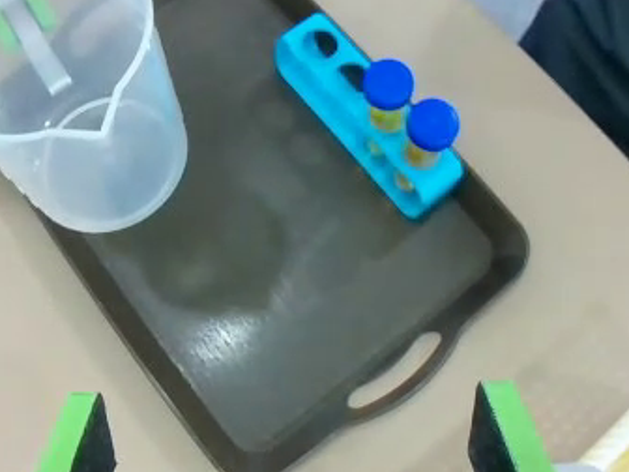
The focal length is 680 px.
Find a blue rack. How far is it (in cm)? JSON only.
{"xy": [321, 64], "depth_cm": 50.4}
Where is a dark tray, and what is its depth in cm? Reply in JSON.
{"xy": [277, 281], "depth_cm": 51.3}
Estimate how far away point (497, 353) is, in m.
0.496
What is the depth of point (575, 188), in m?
0.533
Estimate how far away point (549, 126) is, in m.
0.550
